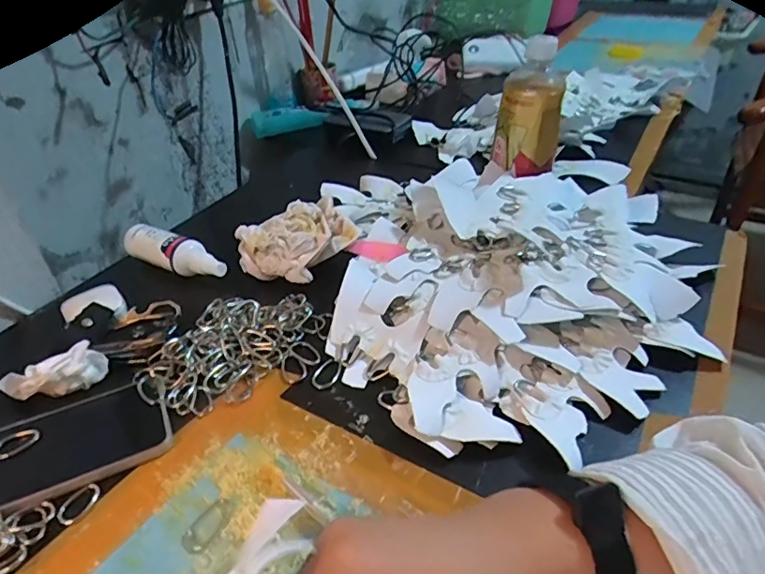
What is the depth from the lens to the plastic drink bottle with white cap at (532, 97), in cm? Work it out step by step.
Opposite edges: (542, 34), (520, 177)
Physical size across the view: about 15.4 cm
Size in pixels = sqrt((542 - 520)^2 + (177 - 34)^2) = 145 px
Focal length: about 520 px
Depth = focal length * physical size / size in pixels = 520 * 15.4 / 145 = 55.2 cm
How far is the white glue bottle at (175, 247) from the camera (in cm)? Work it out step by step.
Opposite edges: (123, 236), (227, 270)
Physical size across the view: about 11.7 cm
Size in pixels = sqrt((227 - 123)^2 + (270 - 236)^2) = 109 px
Depth = focal length * physical size / size in pixels = 520 * 11.7 / 109 = 55.8 cm
